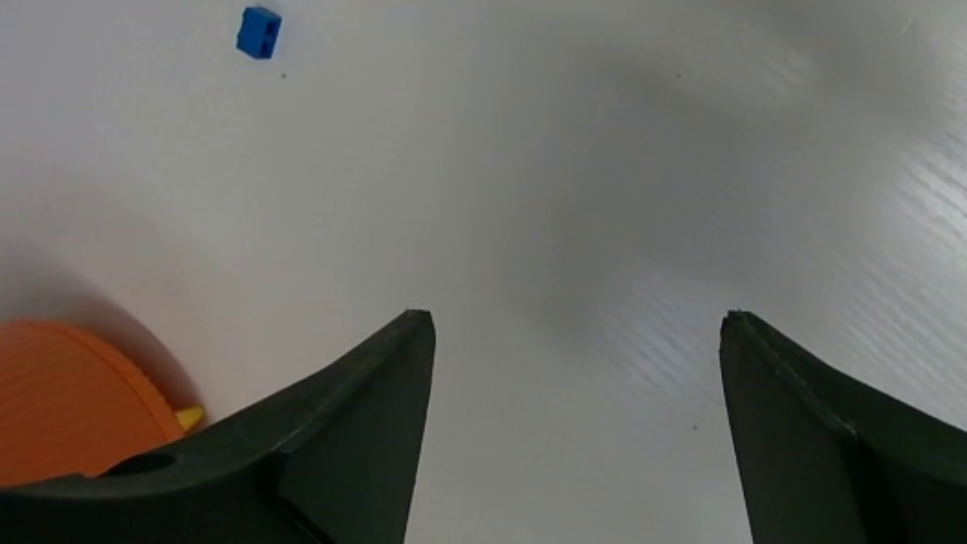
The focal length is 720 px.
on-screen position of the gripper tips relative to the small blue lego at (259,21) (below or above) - Below.
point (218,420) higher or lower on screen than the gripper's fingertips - Lower.
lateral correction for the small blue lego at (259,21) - Left.
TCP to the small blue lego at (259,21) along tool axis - 5 inches.
